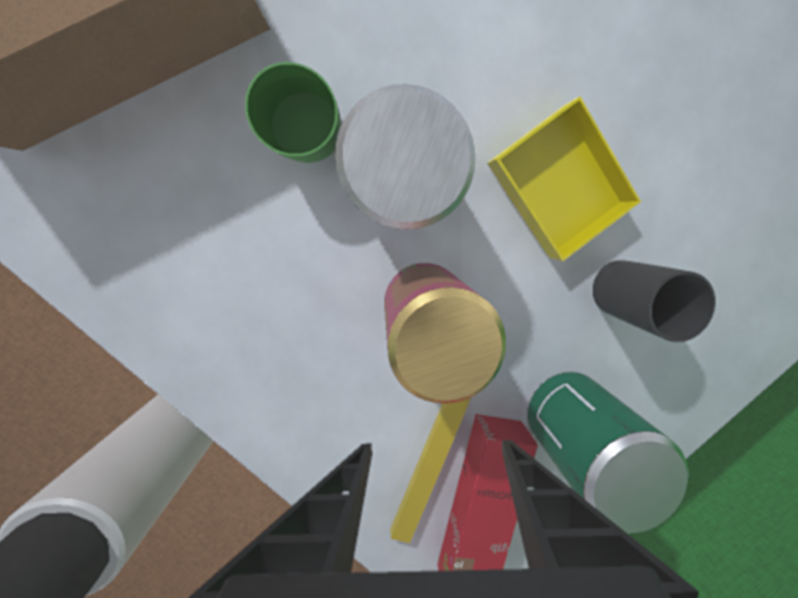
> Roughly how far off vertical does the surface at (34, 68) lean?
approximately 0 deg
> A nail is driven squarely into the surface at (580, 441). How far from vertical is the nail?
approximately 90 deg
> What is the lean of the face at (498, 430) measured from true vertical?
approximately 0 deg
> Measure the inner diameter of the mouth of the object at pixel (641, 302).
approximately 5cm
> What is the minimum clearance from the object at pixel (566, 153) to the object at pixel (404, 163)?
approximately 4cm
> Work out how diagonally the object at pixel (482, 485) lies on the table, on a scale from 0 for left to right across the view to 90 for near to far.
approximately 78 deg
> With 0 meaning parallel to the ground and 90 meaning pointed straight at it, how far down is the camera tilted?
approximately 78 deg
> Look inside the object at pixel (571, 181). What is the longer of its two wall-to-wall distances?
approximately 9cm
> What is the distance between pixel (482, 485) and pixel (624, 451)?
approximately 12cm
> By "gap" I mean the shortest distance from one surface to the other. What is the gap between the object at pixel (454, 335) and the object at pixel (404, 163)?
approximately 3cm
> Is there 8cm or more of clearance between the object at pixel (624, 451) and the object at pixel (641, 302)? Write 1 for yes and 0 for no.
0
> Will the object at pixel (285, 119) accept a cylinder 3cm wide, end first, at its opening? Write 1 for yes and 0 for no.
1
